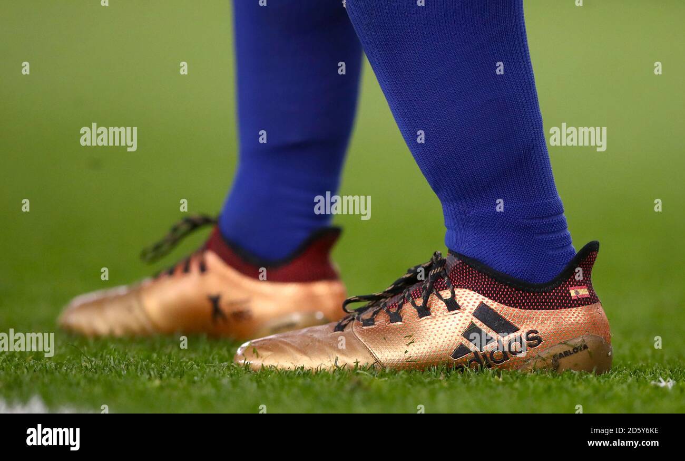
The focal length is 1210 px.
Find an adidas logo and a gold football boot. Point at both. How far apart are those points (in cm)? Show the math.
Adidas logo: at (488, 339), depth ≈ 89.8 cm
Gold football boot: at (456, 324), depth ≈ 90.1 cm
Difference across the image ≈ 2.6 cm
Depth difference = 90.1 − 89.8 = 0.3 cm
Distance = √(difference across the image² + depth difference²) = √(2.6² + 0.3²) = 2.6 cm
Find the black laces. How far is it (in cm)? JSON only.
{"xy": [405, 291], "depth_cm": 93.7}
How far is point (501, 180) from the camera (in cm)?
88.6
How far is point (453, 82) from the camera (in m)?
0.88
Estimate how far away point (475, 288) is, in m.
0.90
